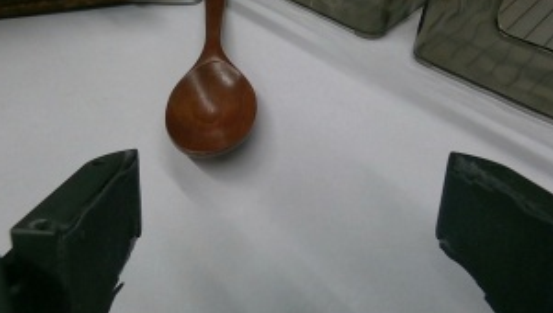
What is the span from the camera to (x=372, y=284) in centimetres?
13.7

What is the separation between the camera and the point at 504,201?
8.0 centimetres

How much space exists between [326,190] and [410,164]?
0.038 metres

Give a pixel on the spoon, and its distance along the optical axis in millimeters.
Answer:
(212,100), 181 millimeters

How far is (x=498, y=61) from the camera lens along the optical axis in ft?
0.606

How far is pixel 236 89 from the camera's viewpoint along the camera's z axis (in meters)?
0.184

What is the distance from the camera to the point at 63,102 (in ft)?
0.653

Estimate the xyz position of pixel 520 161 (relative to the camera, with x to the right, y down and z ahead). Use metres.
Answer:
(0.101, 0.002, 0.172)

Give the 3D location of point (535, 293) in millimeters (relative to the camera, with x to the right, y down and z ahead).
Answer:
(45, 24, 73)

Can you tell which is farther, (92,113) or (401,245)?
(92,113)

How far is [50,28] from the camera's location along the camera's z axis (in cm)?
24.5

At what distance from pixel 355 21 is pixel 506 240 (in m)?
0.172

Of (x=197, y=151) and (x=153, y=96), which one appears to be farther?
(x=153, y=96)

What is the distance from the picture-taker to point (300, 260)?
0.471ft

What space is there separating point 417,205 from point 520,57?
82 mm

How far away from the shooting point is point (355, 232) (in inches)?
5.90

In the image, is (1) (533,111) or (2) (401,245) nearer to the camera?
(2) (401,245)

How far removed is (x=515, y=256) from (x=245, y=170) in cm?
10.9
